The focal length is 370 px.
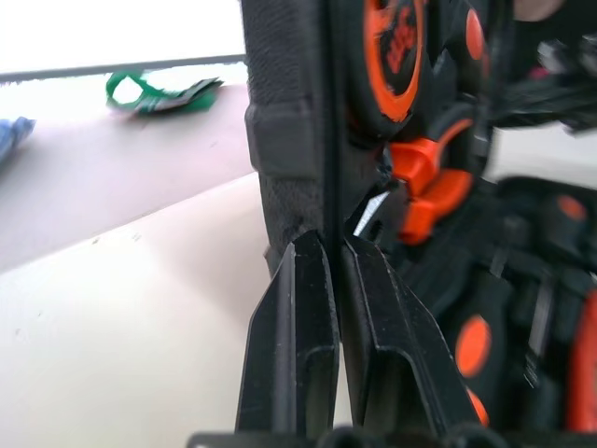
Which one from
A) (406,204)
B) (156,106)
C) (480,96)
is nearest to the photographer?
(406,204)

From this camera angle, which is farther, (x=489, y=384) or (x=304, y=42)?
(x=489, y=384)

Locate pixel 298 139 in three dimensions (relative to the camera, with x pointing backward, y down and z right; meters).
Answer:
(-0.090, -0.021, 0.000)

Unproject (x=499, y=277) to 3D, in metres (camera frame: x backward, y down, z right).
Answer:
(-0.161, 0.023, 0.089)

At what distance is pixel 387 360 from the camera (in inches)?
2.37

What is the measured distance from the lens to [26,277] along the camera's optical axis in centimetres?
19.0

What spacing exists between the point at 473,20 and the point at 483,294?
11.6 cm

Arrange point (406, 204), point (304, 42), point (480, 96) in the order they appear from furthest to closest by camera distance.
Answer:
point (480, 96), point (406, 204), point (304, 42)

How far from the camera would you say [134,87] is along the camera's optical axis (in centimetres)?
43.0

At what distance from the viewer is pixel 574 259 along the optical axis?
0.175 metres

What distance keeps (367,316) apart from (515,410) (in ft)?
0.301

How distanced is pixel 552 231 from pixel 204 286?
18.3 centimetres

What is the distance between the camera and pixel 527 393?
0.402 feet

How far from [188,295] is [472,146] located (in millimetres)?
159

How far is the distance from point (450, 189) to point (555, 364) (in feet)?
0.258

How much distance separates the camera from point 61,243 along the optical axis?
0.718 feet

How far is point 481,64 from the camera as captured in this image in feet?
0.551

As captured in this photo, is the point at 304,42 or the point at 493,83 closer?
the point at 304,42

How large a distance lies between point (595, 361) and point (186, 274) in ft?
0.591

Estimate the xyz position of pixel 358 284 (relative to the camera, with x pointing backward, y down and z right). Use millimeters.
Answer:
(-71, 11, 12)

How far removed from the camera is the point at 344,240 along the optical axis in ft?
0.297

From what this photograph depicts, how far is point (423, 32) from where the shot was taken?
0.118 meters

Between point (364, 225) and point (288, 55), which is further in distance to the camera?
point (364, 225)
